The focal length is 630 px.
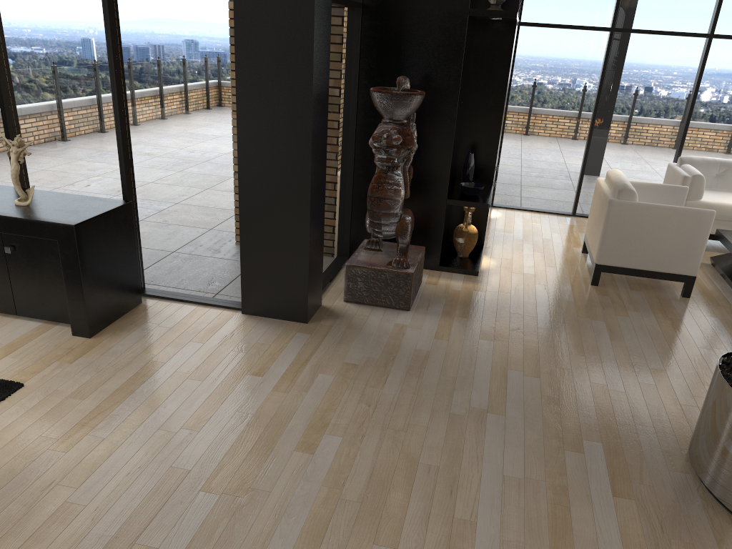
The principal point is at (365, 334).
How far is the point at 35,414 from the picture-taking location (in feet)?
10.6

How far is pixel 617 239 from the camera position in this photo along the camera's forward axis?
17.2 ft

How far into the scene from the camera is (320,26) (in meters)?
3.70

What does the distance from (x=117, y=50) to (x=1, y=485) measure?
276 cm

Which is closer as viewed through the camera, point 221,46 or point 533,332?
point 221,46

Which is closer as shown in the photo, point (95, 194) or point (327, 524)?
point (327, 524)

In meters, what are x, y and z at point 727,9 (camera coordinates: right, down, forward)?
(3.71, -3.34, 6.47)

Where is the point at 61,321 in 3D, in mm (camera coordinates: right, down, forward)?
(-1977, -89, 4102)

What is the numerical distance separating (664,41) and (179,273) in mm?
5672

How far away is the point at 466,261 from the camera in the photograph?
18.6ft

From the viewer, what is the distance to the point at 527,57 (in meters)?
7.05

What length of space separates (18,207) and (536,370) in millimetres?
3392

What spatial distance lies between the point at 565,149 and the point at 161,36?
16.4 ft

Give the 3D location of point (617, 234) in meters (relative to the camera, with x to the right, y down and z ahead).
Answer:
(2.08, -0.84, 5.23)

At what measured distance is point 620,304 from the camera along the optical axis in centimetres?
510

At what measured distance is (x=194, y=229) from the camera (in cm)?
440

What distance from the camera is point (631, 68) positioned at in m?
6.87

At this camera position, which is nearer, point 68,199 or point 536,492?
point 536,492

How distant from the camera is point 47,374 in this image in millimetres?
3580

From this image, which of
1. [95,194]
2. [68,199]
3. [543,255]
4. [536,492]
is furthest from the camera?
[543,255]

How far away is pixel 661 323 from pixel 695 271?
2.53 ft

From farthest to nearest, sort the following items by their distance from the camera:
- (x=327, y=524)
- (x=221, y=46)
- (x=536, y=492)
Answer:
(x=221, y=46)
(x=536, y=492)
(x=327, y=524)

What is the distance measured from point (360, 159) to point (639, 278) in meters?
2.72
